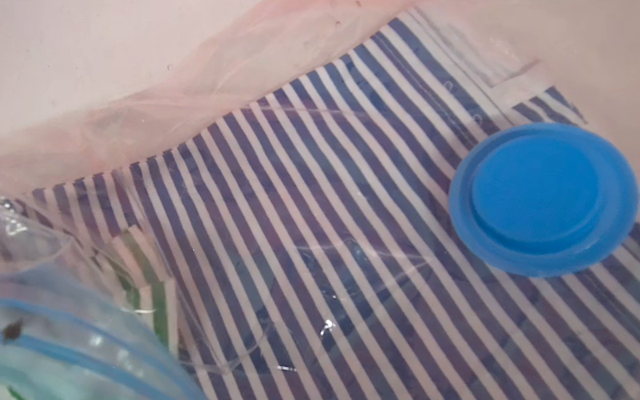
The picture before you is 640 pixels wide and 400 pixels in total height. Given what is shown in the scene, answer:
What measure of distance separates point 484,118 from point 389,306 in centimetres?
10.1

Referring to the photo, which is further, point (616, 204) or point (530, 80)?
point (530, 80)

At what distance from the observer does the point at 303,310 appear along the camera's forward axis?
189 mm

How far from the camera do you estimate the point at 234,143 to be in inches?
8.80

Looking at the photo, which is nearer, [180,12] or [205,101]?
[205,101]

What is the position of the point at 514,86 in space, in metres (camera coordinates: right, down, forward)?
(0.092, -0.052, 0.233)

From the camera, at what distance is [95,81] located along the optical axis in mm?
247

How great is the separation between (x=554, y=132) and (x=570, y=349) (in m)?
0.084

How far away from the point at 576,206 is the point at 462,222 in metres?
0.041

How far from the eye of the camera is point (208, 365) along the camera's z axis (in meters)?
0.179

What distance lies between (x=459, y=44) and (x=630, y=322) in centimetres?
14.2

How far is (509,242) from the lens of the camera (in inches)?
7.42

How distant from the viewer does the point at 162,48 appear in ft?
0.836

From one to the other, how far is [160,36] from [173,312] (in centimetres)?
17.3

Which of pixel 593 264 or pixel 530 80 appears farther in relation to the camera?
pixel 530 80

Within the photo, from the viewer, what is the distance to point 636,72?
9.24 inches

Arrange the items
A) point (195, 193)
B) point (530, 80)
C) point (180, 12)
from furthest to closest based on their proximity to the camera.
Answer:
point (180, 12) → point (530, 80) → point (195, 193)

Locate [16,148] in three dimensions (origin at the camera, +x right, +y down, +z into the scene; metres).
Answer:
(-0.192, -0.031, 0.229)

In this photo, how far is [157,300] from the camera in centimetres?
18.2

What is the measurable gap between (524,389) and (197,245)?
5.85 inches

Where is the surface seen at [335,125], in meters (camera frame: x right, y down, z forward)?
(0.005, -0.037, 0.227)

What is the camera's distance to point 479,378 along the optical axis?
0.591ft

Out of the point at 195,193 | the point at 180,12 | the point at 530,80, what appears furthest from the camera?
the point at 180,12
